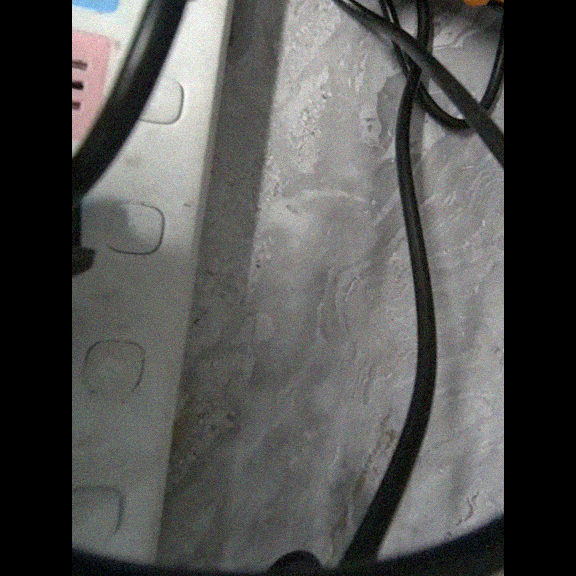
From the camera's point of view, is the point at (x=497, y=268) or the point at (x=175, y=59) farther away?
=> point at (x=497, y=268)
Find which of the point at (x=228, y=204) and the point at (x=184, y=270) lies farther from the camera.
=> point at (x=228, y=204)
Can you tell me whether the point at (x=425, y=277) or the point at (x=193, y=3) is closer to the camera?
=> point at (x=193, y=3)
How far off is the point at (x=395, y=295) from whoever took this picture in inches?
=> 7.2
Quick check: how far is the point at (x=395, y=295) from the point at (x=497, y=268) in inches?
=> 2.0
